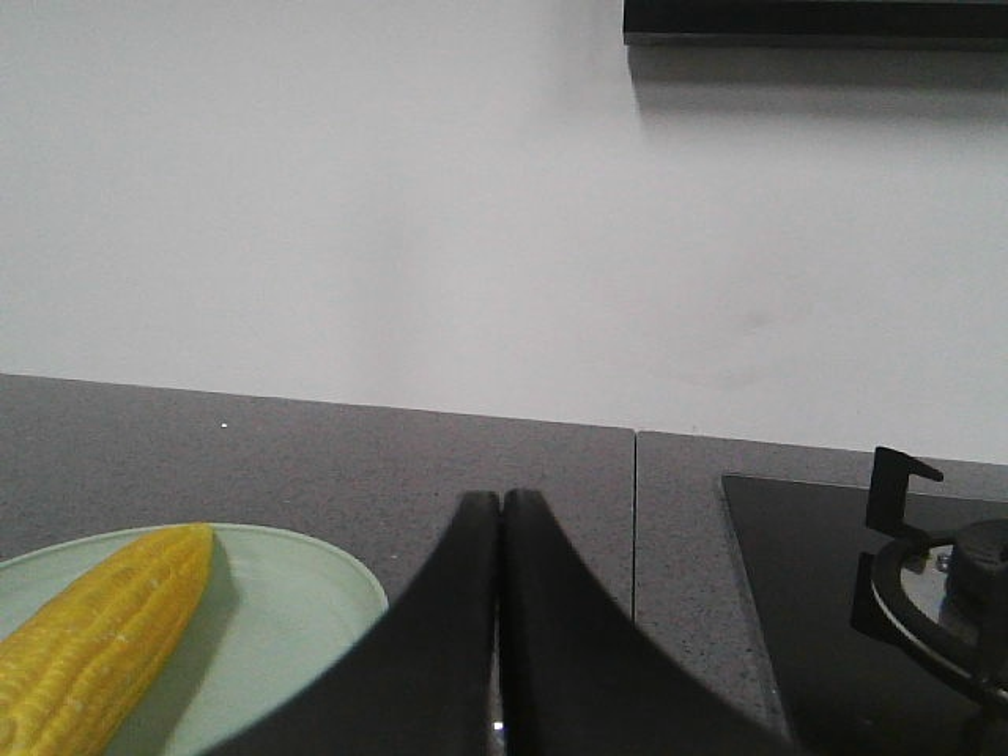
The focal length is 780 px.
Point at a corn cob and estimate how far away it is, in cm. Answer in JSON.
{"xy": [79, 665], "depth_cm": 25.3}
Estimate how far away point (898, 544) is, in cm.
44.2
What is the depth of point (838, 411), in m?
0.642
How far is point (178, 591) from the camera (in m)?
0.318
